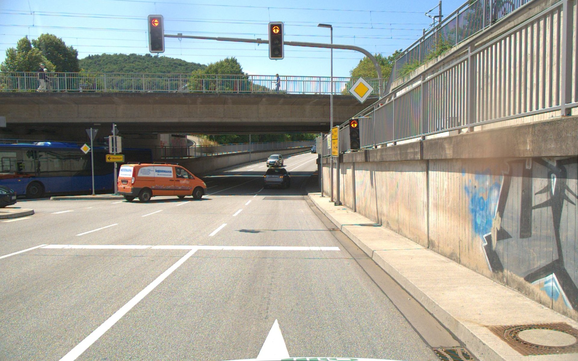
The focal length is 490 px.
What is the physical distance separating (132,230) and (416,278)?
9.09 meters

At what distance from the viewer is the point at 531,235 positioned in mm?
5486

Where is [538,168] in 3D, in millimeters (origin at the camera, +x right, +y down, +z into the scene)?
(2669, -99, 5301)

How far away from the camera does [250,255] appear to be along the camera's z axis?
9391 mm

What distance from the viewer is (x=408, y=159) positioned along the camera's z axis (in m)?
10.5

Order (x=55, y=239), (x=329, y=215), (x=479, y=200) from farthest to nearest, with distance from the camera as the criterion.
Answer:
(x=329, y=215) > (x=55, y=239) > (x=479, y=200)

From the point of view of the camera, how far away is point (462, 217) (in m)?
7.63

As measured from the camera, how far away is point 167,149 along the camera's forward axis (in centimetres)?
4752

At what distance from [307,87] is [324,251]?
83.3ft

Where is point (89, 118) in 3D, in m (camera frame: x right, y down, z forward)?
(-14.24, -3.92, 33.94)

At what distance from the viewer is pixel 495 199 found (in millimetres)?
6403

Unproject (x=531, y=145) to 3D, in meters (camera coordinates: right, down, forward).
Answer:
(2.56, -0.33, 5.23)

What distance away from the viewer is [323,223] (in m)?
15.4

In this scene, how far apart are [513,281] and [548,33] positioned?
278 centimetres

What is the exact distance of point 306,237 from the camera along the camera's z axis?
12.0 m

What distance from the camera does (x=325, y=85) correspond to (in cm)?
3440

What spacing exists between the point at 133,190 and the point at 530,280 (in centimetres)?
2184

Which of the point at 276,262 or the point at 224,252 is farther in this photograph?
the point at 224,252

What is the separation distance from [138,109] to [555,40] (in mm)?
32678

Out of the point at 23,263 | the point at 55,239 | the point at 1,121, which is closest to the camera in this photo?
the point at 23,263

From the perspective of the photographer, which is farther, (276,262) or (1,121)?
(1,121)

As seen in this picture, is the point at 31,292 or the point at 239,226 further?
the point at 239,226

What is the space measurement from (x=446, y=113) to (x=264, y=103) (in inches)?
1104
